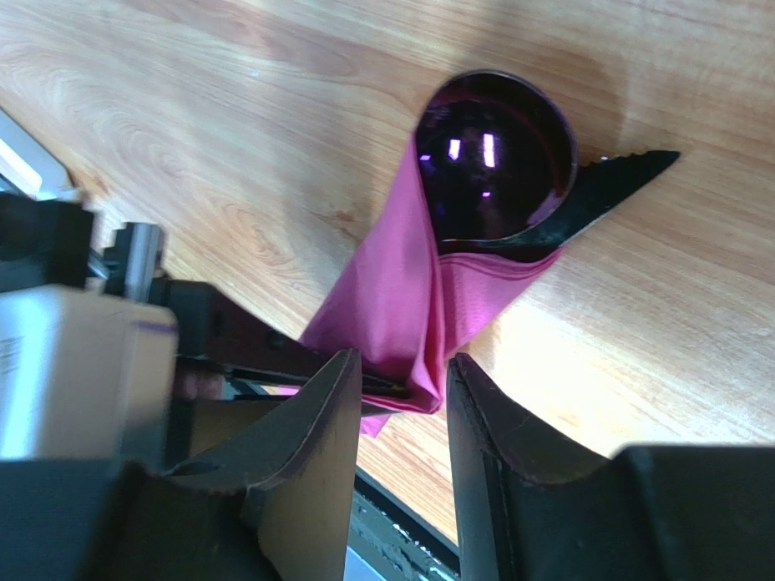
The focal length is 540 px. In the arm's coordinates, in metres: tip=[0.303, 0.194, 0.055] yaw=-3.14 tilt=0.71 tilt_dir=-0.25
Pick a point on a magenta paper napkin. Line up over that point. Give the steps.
Magenta paper napkin: at (397, 300)
Where the gripper would land: (469, 299)
Gap right in the image: about -0.026 m
Gap up in the image: about -0.011 m
Image right, in the arm's axes = (cos(yaw), sin(yaw)) = (cos(-3.14), sin(-3.14)) = (-1.000, -0.002)
Image up, in the arm's axes = (-sin(yaw), cos(yaw)) = (0.002, -1.000)
Move = gap right * image right + gap up * image up = -0.026 * (-1.000, -0.002) + (-0.011) * (0.002, -1.000) = (0.026, 0.011) m
Target = tip + move = (0.303, 0.194) + (0.026, 0.011) = (0.329, 0.205) m
Distance to move = sqrt(0.026^2 + 0.011^2) = 0.028 m
Lined up before the move (within 0.02 m)? 0.028 >= 0.02, so no
